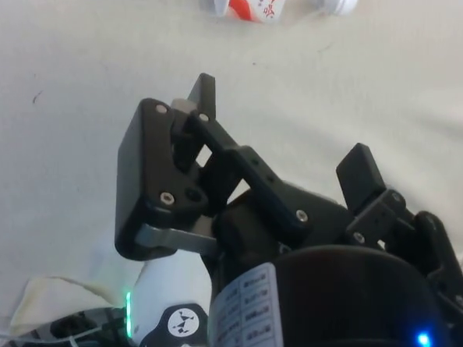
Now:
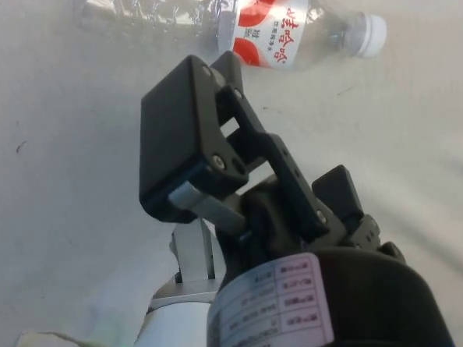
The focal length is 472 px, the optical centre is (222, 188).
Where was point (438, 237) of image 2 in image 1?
[406, 186]
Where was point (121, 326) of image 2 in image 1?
[123, 269]
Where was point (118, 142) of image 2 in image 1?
[123, 94]
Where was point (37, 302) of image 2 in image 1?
[46, 247]
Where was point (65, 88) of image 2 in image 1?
[78, 42]
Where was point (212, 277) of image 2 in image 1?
hidden
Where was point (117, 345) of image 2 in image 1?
[120, 288]
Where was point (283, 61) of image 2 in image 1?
[271, 16]
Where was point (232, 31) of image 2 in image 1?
out of view
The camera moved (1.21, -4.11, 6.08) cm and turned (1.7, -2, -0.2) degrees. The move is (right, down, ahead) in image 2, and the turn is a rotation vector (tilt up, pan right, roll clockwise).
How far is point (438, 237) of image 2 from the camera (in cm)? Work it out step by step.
Match in image 1: (406, 186)
Lens distortion: small
Corrected for the turn = (406, 186) rotated by (-1.7, 2, 0.2) degrees = (425, 201)
Shift in y = 201 - 237 = -36 px
Pixels from centre = 201 - 188 = 13 px
Depth = (focal length * move down - pixels from centre * move ahead) / shift = (472 * (-4.11) - 13 * 6.08) / (-36) = (-1939.92 - 79.04) / (-36) = -2018.96 / (-36) = 56.1 cm
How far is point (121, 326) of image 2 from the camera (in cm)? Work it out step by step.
Match in image 1: (123, 269)
Lens distortion: small
Corrected for the turn = (123, 269) rotated by (-1.7, 2, 0.2) degrees = (139, 283)
Shift in y = 283 - 326 = -43 px
Pixels from centre = 283 - 188 = 95 px
Depth = (focal length * move down - pixels from centre * move ahead) / shift = (472 * (-4.11) - 95 * 6.08) / (-43) = (-1939.92 - 577.6) / (-43) = -2517.52 / (-43) = 58.5 cm
